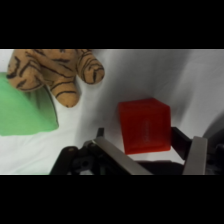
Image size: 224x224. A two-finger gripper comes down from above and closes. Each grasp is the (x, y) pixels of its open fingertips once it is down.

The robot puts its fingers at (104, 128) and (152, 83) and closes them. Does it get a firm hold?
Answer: No

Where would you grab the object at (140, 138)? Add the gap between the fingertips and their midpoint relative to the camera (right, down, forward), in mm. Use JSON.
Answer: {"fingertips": [[109, 128], [172, 115]], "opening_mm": 89, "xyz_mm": [40, 12, 169]}

